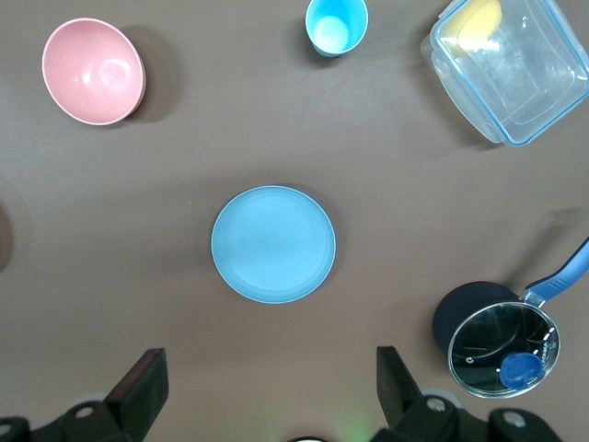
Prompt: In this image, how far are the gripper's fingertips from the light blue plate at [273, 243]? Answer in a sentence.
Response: The light blue plate at [273, 243] lies roughly 430 millimetres from the fingertips.

